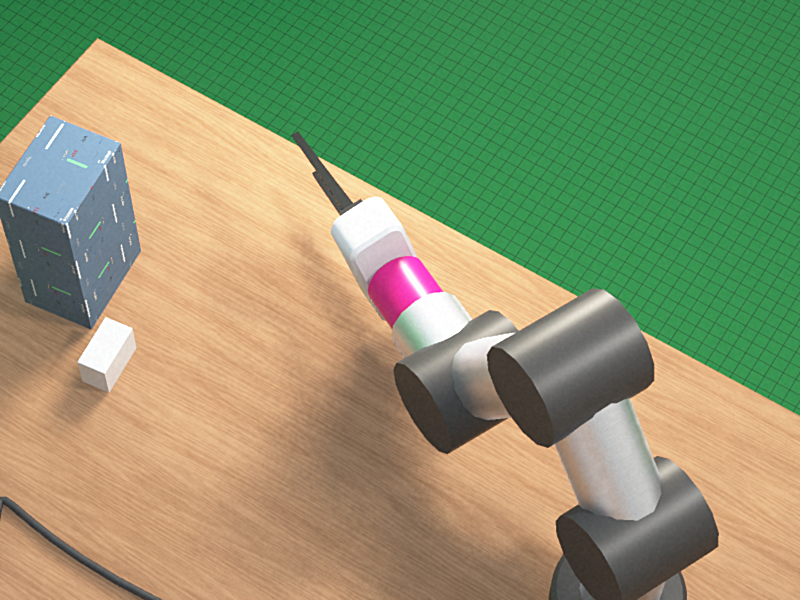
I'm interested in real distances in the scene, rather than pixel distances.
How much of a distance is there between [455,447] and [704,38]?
4.686 ft

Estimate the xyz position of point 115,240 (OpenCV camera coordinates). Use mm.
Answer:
(-244, -51, 1623)

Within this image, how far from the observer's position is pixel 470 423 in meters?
1.46

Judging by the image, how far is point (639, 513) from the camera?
1.36 meters

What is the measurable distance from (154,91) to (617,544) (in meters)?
0.69

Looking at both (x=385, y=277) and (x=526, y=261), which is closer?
(x=385, y=277)

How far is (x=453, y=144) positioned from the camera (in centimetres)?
265.1

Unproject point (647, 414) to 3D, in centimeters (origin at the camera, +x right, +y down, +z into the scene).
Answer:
(21.1, 9.8, 161.5)

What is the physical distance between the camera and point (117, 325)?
1.61 m

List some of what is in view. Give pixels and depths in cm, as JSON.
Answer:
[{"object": "block", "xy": [107, 354], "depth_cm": 159.8}]

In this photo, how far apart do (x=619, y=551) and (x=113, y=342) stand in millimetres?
494

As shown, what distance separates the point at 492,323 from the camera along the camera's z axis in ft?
4.87

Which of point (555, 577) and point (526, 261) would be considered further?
point (526, 261)

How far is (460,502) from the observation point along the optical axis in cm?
157.0

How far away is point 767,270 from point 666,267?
13.6 cm

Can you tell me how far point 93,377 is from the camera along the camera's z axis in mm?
1606

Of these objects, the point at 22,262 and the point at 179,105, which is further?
the point at 179,105

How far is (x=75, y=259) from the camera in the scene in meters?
1.55
